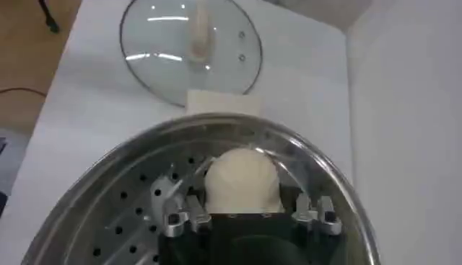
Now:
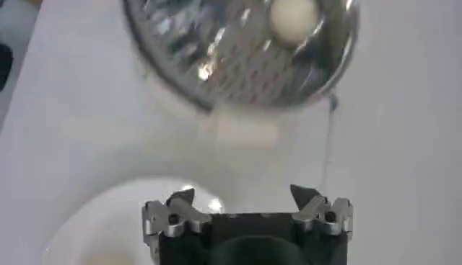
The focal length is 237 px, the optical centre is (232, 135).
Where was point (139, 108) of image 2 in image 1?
out of view
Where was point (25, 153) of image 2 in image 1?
out of view
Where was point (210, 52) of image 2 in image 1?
out of view
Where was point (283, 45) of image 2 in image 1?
out of view
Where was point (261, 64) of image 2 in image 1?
out of view
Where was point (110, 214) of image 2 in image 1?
out of view
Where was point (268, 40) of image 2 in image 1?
out of view
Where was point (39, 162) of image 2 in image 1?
out of view
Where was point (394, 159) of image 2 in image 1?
out of view
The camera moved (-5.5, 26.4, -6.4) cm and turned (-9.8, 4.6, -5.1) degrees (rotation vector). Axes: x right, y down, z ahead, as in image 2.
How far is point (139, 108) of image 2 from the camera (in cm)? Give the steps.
In image 1: out of view, so can't triangulate
Depth by eye ~ 40.3 cm
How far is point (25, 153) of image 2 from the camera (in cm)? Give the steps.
In image 1: out of view, so can't triangulate
Depth by eye ~ 33.8 cm
